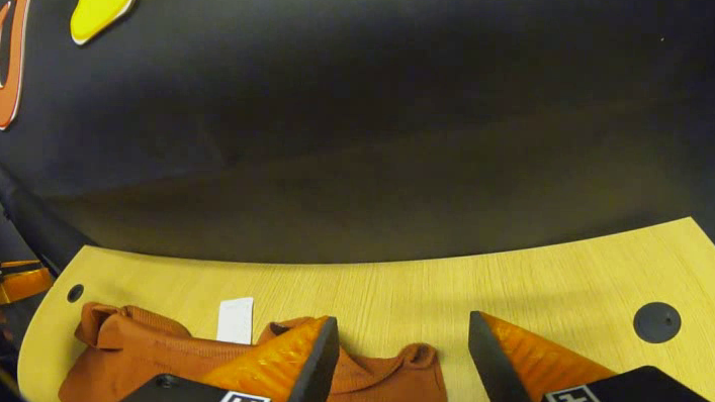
Q1. Give me the range from the camera to the spot at pixel (590,354).
A1. About 7.6 inches.

Q2. Looking at this photo, what's the depth of the spot at pixel (358,148)?
A2. About 9.3 inches.

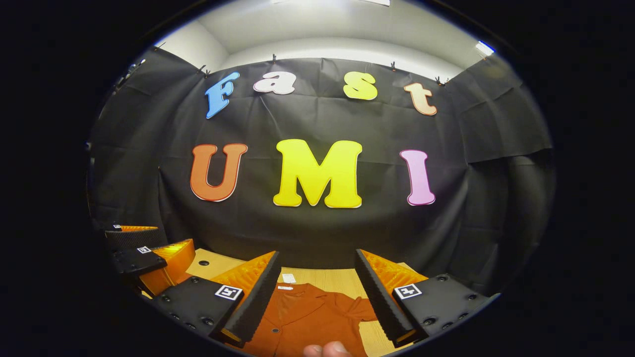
Q3. Give me the range from the camera to the spot at pixel (374,244).
A3. About 24.3 inches.

Q4. Looking at this photo, what's the depth of the spot at pixel (264,133)?
A4. About 24.6 inches.

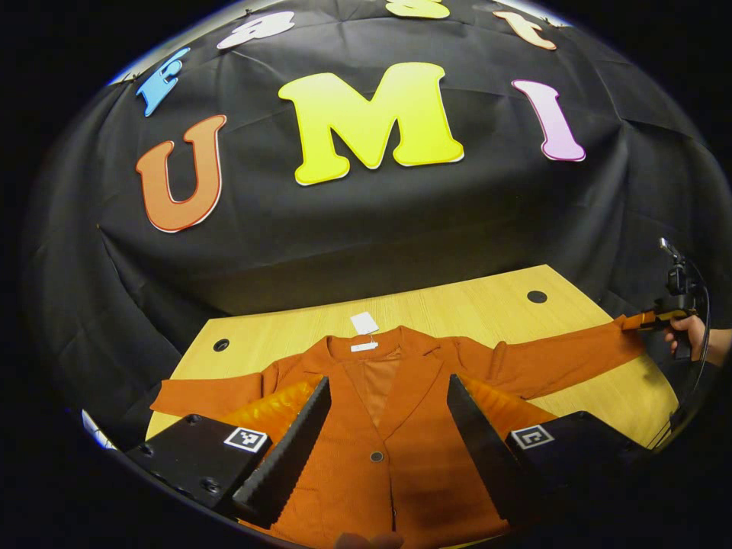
Q5. Give me the range from the camera to the spot at pixel (254,263).
A5. About 21.6 inches.

Q6. Looking at this photo, what's the depth of the spot at pixel (576,334)?
A6. About 13.3 inches.

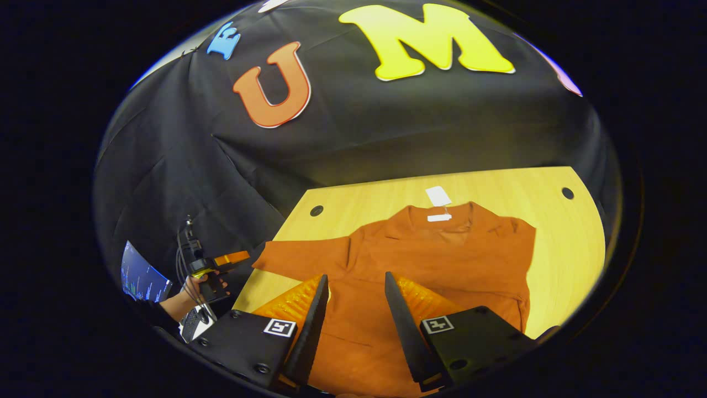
Q7. Give me the range from the camera to the spot at pixel (261,119).
A7. About 18.2 inches.

Q8. Looking at this photo, what's the depth of the spot at pixel (421,153)?
A8. About 18.3 inches.

